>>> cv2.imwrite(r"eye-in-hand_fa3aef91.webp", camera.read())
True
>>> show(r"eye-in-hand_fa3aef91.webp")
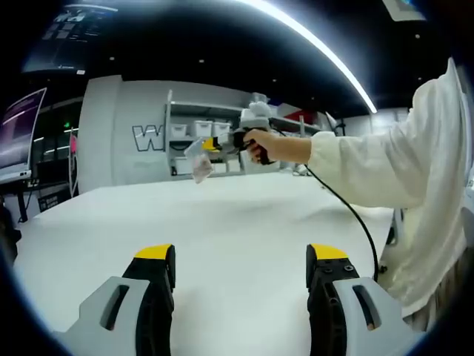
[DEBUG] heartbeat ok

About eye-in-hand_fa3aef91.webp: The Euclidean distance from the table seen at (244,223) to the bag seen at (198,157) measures 23.4 cm.
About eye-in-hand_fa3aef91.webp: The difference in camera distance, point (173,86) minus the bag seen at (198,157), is 194.4 cm.
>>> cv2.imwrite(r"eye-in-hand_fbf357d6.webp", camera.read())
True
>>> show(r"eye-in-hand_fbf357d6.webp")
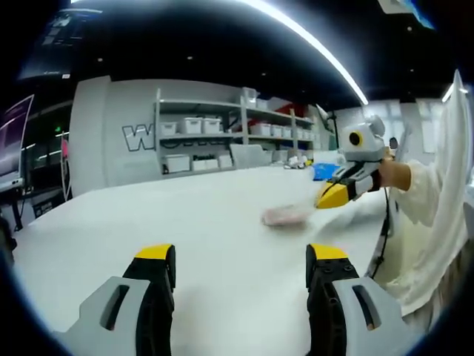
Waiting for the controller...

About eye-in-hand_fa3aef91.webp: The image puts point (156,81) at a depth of 218.1 cm.
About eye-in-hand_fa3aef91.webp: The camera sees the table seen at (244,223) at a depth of 30.3 cm.
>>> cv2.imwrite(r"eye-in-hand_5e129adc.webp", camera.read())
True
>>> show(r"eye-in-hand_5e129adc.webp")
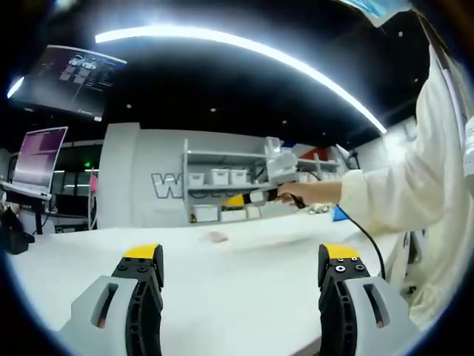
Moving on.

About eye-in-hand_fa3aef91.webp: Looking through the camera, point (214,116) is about 256.8 cm away.
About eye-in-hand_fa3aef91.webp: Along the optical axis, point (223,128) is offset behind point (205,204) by 190.6 cm.
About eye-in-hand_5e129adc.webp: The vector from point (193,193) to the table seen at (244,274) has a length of 280.9 cm.
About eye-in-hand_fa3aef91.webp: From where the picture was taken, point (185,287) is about 11.8 cm away.
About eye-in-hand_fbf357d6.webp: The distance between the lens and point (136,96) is 200.4 cm.
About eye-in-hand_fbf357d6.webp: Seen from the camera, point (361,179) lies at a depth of 17.3 cm.
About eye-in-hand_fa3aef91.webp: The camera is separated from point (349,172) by 28.3 cm.
